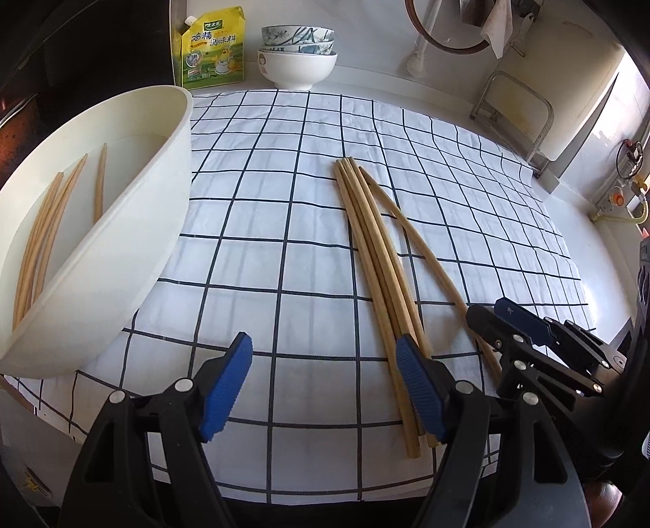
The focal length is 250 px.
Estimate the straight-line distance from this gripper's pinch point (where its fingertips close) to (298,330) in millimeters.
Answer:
18

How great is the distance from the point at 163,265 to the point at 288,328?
0.090 metres

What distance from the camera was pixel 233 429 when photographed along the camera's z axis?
0.104 m

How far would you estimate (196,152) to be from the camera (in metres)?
0.217

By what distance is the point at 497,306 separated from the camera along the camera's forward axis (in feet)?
0.536

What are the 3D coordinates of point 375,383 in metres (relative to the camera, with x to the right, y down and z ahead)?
(0.029, 0.063, 0.130)

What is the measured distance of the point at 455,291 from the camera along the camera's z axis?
16.9 centimetres

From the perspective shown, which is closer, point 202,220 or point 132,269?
point 132,269

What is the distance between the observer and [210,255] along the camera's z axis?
157 millimetres

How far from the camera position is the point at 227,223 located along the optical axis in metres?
0.173

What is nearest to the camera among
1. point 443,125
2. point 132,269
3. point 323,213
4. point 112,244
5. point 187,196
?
point 112,244

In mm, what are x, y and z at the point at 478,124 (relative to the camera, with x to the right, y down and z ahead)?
(377, -363, 444)

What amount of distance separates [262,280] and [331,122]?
239mm

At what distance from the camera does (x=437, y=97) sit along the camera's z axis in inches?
16.76

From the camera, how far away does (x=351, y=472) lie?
0.100 metres

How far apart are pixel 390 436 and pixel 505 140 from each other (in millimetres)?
580

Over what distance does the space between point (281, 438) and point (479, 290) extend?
18.0cm

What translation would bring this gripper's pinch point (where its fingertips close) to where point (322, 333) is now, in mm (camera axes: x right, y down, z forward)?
(-1, 1, 11)

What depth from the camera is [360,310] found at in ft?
0.500

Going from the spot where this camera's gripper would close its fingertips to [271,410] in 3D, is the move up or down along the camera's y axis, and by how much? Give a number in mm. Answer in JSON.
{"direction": "down", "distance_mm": 37}

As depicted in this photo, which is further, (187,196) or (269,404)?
(187,196)

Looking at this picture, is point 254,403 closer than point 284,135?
Yes

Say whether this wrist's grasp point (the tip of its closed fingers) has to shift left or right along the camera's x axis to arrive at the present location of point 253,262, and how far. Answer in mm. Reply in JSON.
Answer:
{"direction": "left", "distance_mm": 47}

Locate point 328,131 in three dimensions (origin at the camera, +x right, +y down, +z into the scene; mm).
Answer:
(4, -169, 264)

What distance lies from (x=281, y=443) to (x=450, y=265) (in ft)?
0.574

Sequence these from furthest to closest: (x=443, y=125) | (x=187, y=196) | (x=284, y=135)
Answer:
(x=443, y=125)
(x=284, y=135)
(x=187, y=196)

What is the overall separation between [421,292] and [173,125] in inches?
10.25
